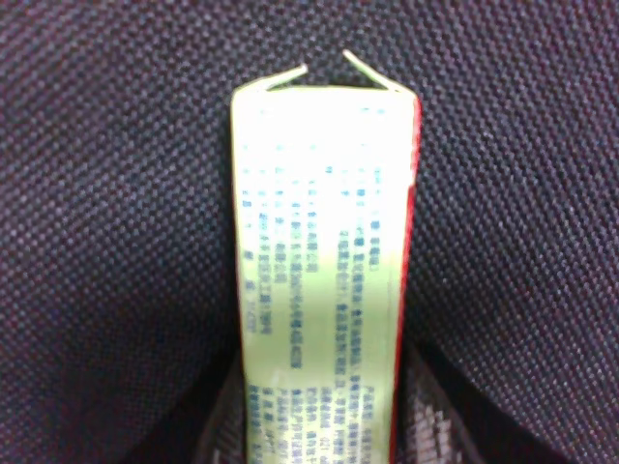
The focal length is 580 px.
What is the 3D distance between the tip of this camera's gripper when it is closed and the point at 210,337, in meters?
0.027

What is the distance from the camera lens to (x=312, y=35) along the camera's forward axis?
0.332ft

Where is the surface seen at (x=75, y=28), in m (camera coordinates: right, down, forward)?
(-0.038, -0.034, 0.098)

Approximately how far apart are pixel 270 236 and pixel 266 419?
3.5 cm

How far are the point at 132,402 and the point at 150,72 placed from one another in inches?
2.65

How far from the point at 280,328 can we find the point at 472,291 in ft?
0.149

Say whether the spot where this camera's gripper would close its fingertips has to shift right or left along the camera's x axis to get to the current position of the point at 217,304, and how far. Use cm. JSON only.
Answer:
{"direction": "left", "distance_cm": 2.3}

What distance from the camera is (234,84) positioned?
0.103 m

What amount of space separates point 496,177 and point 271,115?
5.0 centimetres

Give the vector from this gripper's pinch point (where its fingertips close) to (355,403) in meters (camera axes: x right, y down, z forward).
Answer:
(0.004, -0.001, -0.015)

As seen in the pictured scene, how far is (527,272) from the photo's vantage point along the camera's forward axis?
4.79 inches

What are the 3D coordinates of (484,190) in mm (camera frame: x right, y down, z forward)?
(34, -9, 114)

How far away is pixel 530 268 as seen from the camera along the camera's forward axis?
121 mm

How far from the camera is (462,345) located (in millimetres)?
126

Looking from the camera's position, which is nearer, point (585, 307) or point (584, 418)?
point (584, 418)

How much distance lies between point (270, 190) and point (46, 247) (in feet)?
0.158

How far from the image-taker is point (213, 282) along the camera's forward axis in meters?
0.116

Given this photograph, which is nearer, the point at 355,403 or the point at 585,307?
the point at 355,403

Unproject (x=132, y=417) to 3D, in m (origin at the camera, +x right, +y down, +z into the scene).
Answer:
(-0.037, 0.038, 0.123)

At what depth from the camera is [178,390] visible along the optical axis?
12.4 centimetres

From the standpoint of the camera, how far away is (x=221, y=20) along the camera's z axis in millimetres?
99

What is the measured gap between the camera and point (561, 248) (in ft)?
0.395

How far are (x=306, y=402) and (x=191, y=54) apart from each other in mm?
64

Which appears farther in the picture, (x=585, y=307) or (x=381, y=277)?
(x=585, y=307)
